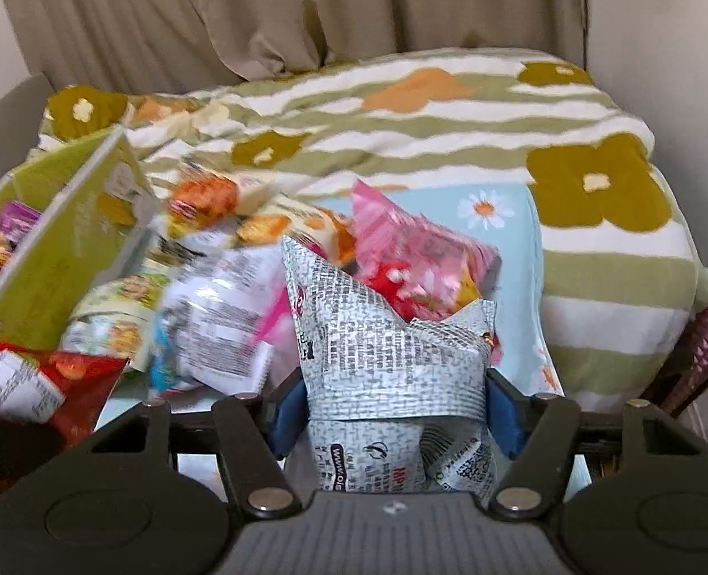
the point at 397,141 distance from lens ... 81.9 centimeters
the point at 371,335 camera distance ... 11.7 centimeters
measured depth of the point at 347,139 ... 83.7 centimeters
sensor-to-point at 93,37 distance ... 121.2 centimeters
